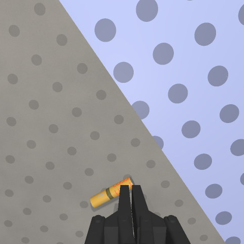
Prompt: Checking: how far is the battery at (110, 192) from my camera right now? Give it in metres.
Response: 0.176 metres

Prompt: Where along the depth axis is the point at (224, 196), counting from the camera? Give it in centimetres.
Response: 19.1 centimetres

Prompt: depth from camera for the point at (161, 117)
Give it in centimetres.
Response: 16.8 centimetres

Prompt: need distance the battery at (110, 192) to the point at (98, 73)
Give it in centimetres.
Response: 10.7 centimetres

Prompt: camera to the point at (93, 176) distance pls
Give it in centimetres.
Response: 18.2 centimetres

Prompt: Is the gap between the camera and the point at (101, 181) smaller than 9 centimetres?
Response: No

